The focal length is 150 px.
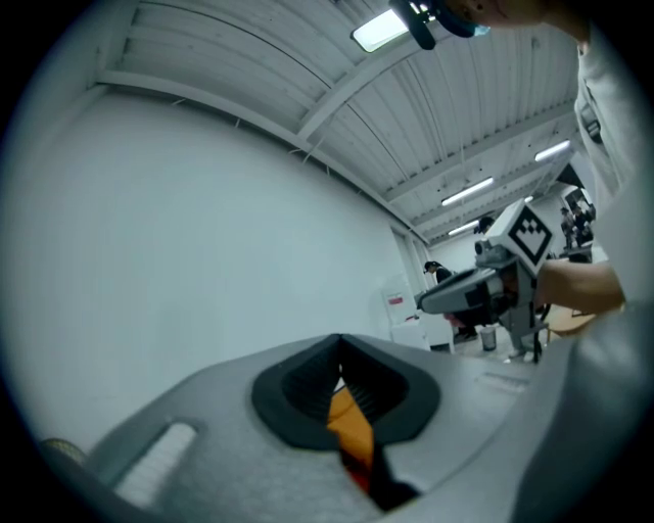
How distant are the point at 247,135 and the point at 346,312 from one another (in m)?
2.06

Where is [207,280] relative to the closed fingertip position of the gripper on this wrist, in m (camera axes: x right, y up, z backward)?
(-0.647, -0.048, -0.555)

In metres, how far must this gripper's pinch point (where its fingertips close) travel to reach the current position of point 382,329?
1.76

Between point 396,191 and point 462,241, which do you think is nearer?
point 396,191

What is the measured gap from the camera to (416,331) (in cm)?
153.1

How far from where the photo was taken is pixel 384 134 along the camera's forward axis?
1.79 metres

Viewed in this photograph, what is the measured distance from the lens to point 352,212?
7.132ft

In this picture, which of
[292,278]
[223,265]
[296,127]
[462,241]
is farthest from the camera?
[462,241]

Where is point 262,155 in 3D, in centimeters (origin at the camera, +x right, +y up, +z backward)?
(-70.4, 105.7, -129.7)

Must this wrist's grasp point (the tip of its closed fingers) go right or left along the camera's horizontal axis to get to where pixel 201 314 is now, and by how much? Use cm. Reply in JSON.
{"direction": "left", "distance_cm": 62.8}

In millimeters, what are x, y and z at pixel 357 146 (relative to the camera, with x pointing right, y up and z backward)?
(366, 1690, -1960)

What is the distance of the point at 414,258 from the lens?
417.8 cm

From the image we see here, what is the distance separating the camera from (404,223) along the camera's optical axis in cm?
429.4

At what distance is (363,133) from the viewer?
1.76m

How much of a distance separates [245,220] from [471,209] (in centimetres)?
591.3

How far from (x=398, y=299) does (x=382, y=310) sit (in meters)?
0.24

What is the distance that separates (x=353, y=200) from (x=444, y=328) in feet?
8.73

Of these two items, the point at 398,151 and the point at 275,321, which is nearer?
the point at 275,321

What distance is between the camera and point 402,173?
102.29 inches

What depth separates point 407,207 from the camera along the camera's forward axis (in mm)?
3647

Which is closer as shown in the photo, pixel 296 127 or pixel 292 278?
pixel 292 278

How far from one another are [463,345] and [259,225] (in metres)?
3.66

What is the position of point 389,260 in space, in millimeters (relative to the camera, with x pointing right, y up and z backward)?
(946, -5, -2447)

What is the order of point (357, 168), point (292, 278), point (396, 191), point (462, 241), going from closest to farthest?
point (292, 278) < point (357, 168) < point (396, 191) < point (462, 241)

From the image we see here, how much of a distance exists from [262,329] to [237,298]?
22.1 centimetres

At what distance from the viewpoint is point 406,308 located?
68.22 inches

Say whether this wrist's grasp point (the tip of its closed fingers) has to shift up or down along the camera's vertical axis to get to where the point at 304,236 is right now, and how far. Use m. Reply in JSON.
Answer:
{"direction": "up", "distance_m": 0.267}
